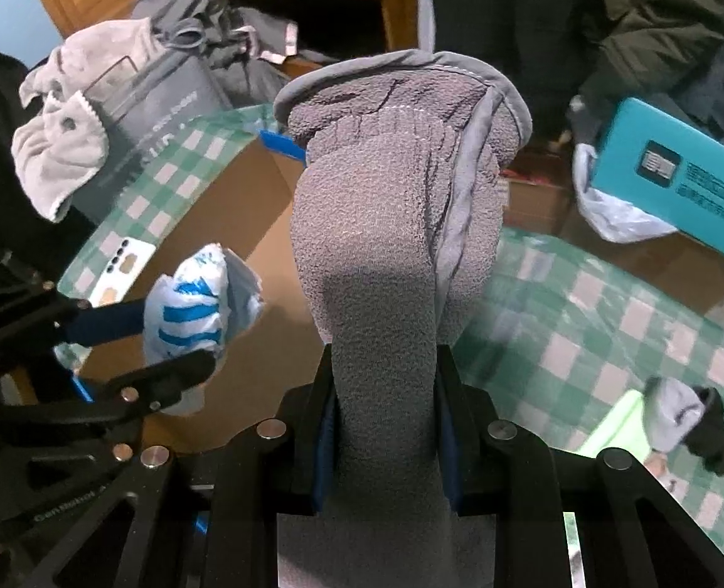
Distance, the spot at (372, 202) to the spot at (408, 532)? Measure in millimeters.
92mm

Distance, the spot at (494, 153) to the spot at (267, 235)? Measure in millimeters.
355mm

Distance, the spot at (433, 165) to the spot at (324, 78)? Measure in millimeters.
45mm

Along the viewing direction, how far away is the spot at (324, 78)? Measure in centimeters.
10.8cm

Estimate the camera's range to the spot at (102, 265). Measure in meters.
0.476m

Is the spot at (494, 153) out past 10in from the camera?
no

